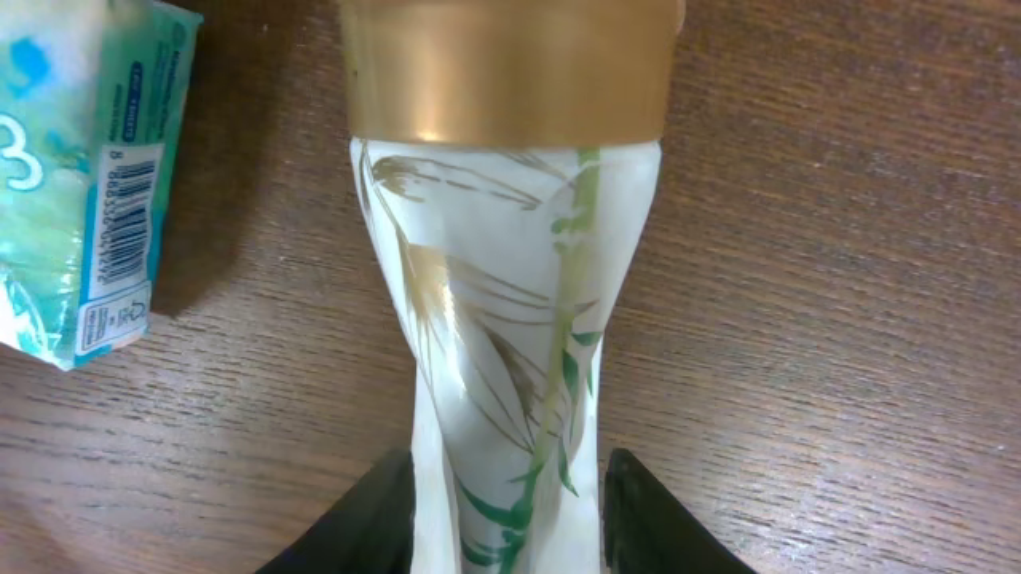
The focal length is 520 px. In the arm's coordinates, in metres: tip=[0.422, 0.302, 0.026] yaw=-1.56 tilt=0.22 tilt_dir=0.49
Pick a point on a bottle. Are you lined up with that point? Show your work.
Bottle: at (508, 90)
Going straight down, the gripper lands at: (504, 475)
Offset right in the image ≈ 0.001 m
Offset up in the image ≈ 0.065 m
Image right, in the arm's axes = (cos(yaw), sin(yaw)) = (cos(-1.56), sin(-1.56)) = (0.011, -1.000)
Image up, in the arm's axes = (-sin(yaw), cos(yaw)) = (1.000, 0.011)
Move = offset right × image right + offset up × image up = 0.001 × (0.011, -1.000) + 0.065 × (1.000, 0.011) = (0.065, 0.000) m
Target = tip + move = (0.422, 0.302) + (0.065, 0.000) = (0.487, 0.302) m
Distance to move = √(0.065² + 0.000²) = 0.065 m
Lined up (within 0.02 m)? 0.065 ≥ 0.02, so no
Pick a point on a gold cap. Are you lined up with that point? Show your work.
Gold cap: at (480, 72)
Going straight down, the gripper lands at: (504, 475)
Offset right in the image ≈ -0.003 m
Offset up in the image ≈ 0.067 m
Image right, in the arm's axes = (cos(yaw), sin(yaw)) = (cos(-1.56), sin(-1.56)) = (0.011, -1.000)
Image up, in the arm's axes = (-sin(yaw), cos(yaw)) = (1.000, 0.011)
Move = offset right × image right + offset up × image up = -0.003 × (0.011, -1.000) + 0.067 × (1.000, 0.011) = (0.067, 0.004) m
Target = tip + move = (0.422, 0.302) + (0.067, 0.004) = (0.489, 0.306) m
Distance to move = √(0.067² + 0.004²) = 0.067 m
Lined up (within 0.02 m)? 0.067 ≥ 0.02, so no
